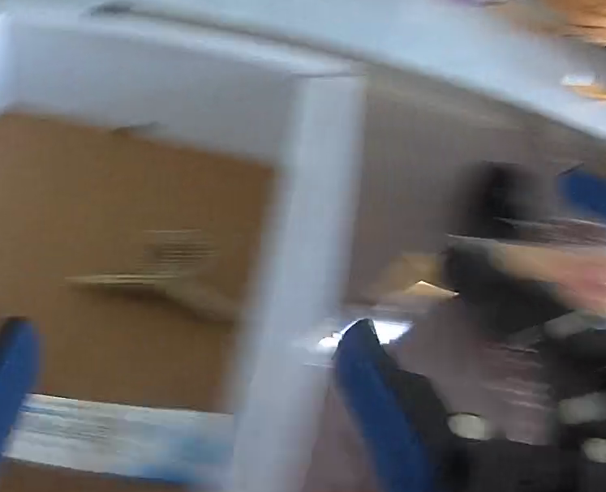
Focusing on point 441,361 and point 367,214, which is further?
point 367,214

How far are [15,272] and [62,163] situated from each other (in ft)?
0.354

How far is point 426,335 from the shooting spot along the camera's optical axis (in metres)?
0.345

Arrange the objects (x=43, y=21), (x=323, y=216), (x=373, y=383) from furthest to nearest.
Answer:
(x=43, y=21) > (x=323, y=216) > (x=373, y=383)

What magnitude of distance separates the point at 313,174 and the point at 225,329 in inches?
4.32

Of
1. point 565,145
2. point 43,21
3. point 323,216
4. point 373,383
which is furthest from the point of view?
point 565,145

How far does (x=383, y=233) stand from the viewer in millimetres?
396

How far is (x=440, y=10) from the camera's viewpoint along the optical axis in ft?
6.874

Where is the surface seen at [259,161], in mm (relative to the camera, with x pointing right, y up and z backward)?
(-35, 69, -404)

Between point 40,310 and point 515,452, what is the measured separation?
0.282 meters

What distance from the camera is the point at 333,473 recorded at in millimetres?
273

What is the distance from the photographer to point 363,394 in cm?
10.9

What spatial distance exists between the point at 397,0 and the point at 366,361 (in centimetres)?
230.5

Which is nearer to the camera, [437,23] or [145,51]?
[145,51]

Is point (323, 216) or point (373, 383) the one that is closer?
point (373, 383)

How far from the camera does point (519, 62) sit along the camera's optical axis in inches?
76.80

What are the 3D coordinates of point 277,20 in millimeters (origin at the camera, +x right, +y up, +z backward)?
(-68, 845, -1757)

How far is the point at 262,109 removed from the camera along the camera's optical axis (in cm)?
37.3

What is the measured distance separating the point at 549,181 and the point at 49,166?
490mm

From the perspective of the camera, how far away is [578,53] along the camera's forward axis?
7.191 feet

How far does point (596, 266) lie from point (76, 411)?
0.383 metres

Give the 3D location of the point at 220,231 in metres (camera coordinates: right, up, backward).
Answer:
(-0.059, 0.010, -0.351)

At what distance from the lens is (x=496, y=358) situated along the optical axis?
0.345 meters
